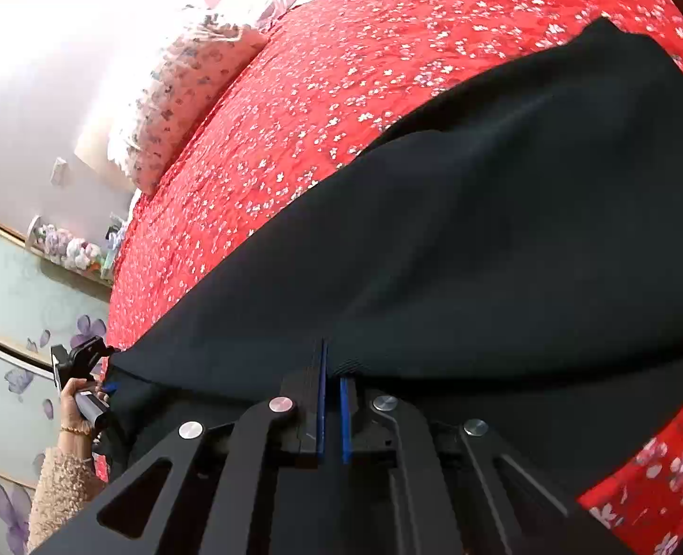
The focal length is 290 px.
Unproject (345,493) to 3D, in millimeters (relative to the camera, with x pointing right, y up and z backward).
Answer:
(2, -87, -94)

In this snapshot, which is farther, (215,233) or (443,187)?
(215,233)

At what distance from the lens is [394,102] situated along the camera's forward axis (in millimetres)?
175

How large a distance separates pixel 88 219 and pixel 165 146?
1311 millimetres

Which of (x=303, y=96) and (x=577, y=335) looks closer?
(x=577, y=335)

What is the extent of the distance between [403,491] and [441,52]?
253 millimetres

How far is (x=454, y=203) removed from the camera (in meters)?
0.11

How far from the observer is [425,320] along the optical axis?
4.16 inches

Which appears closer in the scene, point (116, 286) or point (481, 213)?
point (481, 213)

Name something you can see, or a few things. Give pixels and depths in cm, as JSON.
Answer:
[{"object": "red flowered bedspread", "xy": [333, 107], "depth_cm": 22.7}]

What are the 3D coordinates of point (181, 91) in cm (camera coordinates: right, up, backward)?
(-48.8, 56.9, -65.6)

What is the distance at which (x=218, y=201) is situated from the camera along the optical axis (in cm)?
32.4

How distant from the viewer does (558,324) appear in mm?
76

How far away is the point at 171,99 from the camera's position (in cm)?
66.1

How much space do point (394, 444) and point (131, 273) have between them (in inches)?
33.97

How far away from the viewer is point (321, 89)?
0.850 ft

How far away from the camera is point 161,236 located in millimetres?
522

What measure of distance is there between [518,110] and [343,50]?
264 mm
